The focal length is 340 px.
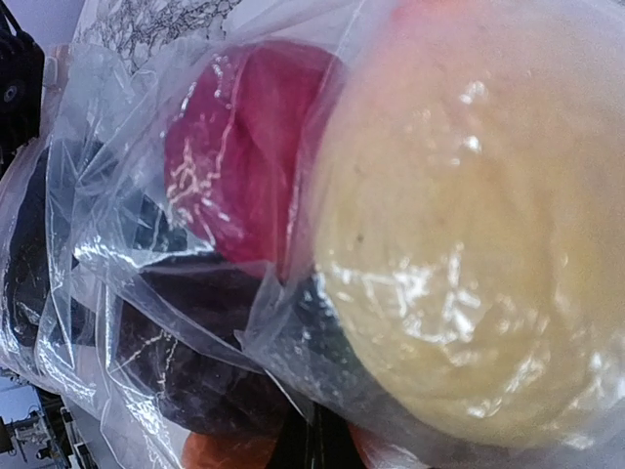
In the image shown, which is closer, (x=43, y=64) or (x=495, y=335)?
(x=495, y=335)

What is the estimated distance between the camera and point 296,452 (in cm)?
6.3

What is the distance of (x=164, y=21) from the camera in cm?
22.0

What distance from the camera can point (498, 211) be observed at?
0.074 meters

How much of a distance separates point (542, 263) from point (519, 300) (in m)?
0.011

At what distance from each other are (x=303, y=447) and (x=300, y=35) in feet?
0.527

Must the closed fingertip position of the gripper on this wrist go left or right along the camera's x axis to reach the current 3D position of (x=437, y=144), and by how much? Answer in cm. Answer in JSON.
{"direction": "right", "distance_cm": 3.5}

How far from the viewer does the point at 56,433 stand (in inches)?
83.83

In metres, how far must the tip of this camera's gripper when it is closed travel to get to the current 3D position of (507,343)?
0.060

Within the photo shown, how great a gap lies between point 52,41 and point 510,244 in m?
0.728

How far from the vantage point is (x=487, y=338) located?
6.9 cm

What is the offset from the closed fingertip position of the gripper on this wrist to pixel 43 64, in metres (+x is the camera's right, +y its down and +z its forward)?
(-0.110, -0.122, 0.006)

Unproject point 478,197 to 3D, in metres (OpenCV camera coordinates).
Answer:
(0.044, -0.009, 0.078)

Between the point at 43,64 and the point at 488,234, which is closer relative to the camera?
the point at 488,234

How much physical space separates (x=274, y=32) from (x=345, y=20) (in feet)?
0.139

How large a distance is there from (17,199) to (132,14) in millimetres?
252

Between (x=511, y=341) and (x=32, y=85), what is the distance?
187 mm

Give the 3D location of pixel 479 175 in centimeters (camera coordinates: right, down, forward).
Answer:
(4.5, -1.5, 7.9)

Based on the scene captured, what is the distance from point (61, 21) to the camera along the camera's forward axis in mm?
426

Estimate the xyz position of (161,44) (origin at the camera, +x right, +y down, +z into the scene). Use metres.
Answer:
(-0.113, -0.148, 0.222)

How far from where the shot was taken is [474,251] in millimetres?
75

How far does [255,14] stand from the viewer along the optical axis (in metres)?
0.160

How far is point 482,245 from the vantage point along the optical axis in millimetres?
74
